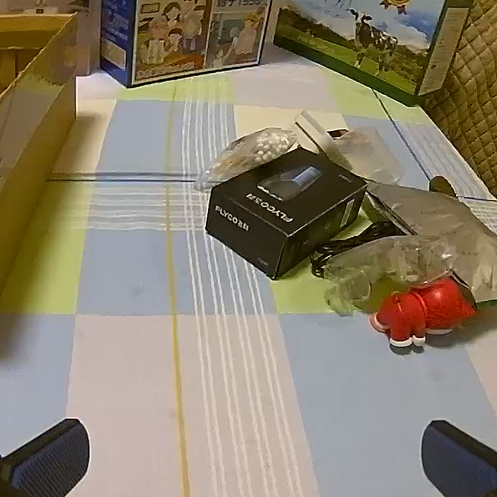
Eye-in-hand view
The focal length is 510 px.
would the black product box be more than 8 inches across
Answer yes or no.
No.
